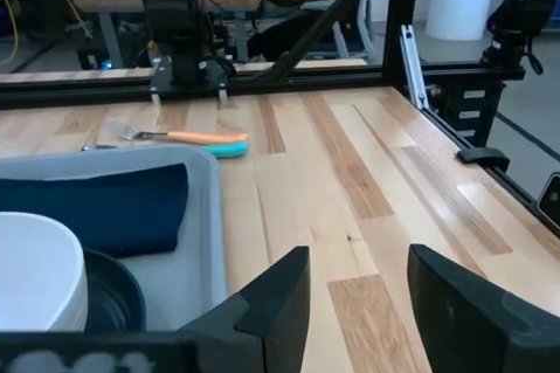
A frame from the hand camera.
Looking from the gripper camera, is the fork near (215, 140) or the dark plate near (117, 313) the one farther from the fingertips?

fork

Without moving the gripper, would the bowl near (18, 261) need to be moved left to get in line with it?

Nope.

Is the tray near (179, 276) within the 12 centimeters mark from the gripper's fingertips when measured in a straight line?

Nope.

In the image, should the bowl near (18, 261) move up or down to reach the fork near (215, 140)?

up

The fork near (215, 140) is fixed. To meet it, should the bowl near (18, 261) go farther from the camera or closer to the camera? Reply with one of those two words.

farther

